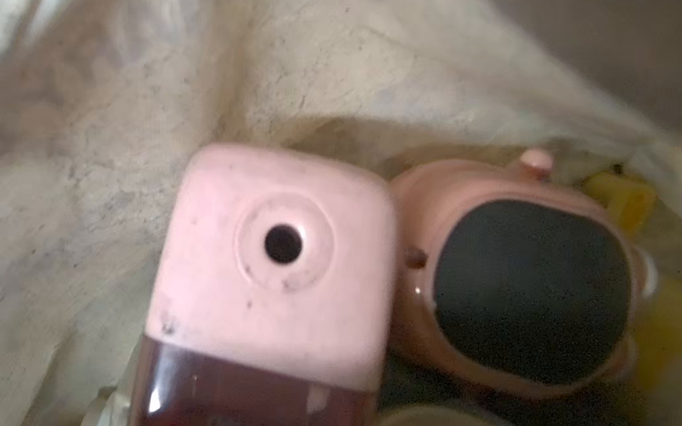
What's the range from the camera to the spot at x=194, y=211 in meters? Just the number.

0.089

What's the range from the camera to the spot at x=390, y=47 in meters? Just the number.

0.130

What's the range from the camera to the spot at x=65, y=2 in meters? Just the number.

0.067

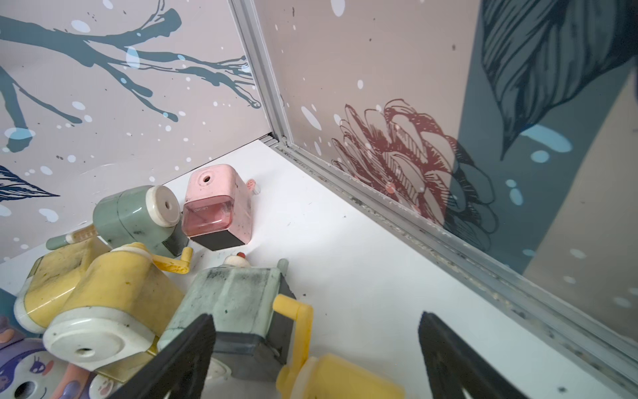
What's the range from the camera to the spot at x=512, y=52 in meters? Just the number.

0.162

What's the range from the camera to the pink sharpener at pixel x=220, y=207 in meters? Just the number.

0.244

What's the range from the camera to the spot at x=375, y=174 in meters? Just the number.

0.356

